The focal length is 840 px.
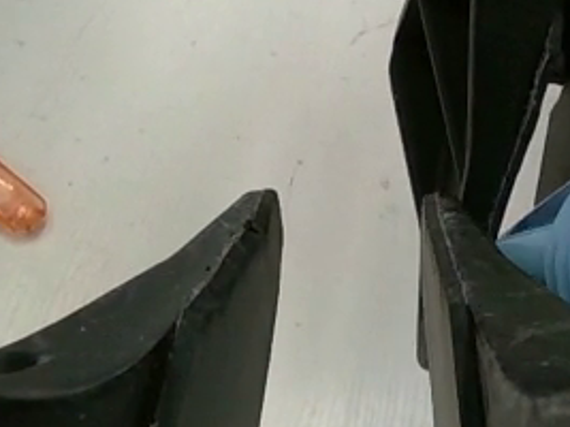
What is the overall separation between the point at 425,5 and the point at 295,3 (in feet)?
1.122

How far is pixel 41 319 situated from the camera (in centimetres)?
38.4

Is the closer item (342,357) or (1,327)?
(1,327)

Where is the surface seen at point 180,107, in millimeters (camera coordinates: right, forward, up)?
(-55, 451, 57)

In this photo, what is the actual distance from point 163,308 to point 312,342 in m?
0.317

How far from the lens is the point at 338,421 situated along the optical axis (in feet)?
1.283

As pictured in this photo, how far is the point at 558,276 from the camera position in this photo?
10.9 centimetres

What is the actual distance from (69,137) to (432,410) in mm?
371

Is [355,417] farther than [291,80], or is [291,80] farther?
[291,80]

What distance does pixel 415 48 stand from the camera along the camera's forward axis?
19.2cm

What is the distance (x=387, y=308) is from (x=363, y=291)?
0.014 meters

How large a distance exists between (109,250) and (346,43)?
0.191 m

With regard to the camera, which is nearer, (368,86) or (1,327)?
(1,327)

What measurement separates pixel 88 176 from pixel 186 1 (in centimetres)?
12.9

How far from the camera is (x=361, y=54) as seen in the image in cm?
49.7

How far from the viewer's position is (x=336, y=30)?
50.1 centimetres

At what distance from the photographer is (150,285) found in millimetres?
103

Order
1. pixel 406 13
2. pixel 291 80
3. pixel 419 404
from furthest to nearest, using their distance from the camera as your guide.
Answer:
pixel 291 80
pixel 419 404
pixel 406 13

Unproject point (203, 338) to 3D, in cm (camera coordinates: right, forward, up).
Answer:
(-0.8, 8.9, -1.2)

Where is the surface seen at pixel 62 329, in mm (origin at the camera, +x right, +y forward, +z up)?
(-23, 91, -12)

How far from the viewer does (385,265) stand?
434 mm

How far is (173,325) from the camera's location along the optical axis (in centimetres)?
8.9

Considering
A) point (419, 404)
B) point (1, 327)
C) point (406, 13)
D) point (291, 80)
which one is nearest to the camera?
point (406, 13)
